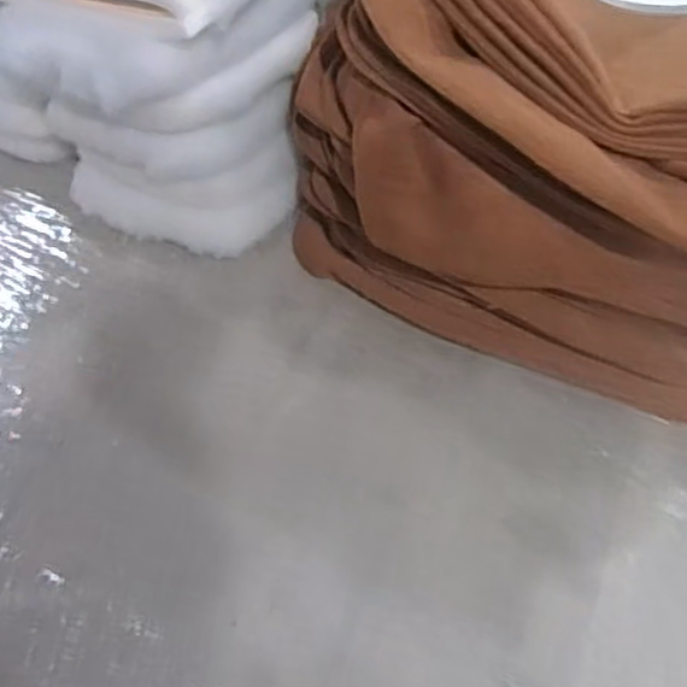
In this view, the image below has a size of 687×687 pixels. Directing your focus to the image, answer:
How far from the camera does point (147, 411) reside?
0.772 metres

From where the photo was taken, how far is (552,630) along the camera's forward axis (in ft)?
2.189

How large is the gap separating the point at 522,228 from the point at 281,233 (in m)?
0.311

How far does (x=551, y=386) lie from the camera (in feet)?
2.549

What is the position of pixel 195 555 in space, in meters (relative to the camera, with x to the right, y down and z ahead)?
(-0.124, 0.168, 0.708)

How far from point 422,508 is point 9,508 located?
1.182ft

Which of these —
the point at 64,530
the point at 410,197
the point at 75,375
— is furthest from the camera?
the point at 75,375

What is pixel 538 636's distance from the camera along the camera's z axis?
665mm

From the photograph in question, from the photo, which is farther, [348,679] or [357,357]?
[357,357]

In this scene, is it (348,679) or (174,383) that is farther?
(174,383)

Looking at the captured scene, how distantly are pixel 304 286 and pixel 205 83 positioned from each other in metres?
0.240

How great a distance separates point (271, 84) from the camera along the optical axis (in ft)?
2.561

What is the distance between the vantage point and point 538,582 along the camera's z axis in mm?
683

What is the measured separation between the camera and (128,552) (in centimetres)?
71.1

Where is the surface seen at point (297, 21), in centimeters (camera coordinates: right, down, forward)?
(-4.7, -32.6, 76.1)

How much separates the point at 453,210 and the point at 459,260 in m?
0.042

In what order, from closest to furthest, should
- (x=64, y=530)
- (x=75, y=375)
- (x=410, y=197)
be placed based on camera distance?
(x=410, y=197) < (x=64, y=530) < (x=75, y=375)

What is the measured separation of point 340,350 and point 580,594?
0.294m

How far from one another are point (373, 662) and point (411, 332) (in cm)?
29.7

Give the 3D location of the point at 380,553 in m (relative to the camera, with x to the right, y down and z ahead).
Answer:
(0.029, 0.164, 0.698)

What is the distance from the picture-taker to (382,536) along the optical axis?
705mm

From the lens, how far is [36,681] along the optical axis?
658mm

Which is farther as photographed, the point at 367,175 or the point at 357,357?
the point at 357,357
